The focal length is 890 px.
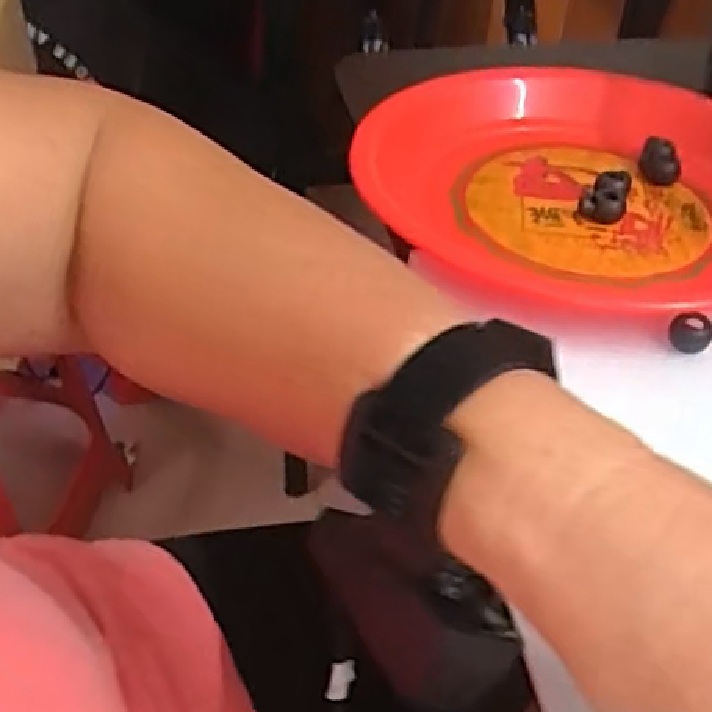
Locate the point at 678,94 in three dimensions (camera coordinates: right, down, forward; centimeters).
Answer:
(18.2, -14.5, 51.4)

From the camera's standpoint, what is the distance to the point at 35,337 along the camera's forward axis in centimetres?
32.0

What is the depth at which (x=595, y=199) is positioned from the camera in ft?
1.436

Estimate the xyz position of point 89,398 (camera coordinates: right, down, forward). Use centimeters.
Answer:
(-36.2, 6.3, 122.8)

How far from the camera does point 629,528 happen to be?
195 millimetres

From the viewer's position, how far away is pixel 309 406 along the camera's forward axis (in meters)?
0.257

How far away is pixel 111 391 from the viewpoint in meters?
1.378

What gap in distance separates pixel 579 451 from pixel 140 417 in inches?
47.96

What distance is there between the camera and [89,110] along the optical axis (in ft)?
1.007

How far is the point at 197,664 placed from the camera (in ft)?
1.448

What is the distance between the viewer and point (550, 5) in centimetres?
93.8

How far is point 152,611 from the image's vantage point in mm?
462

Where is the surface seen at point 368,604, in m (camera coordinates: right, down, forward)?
(0.004, 0.074, 0.258)
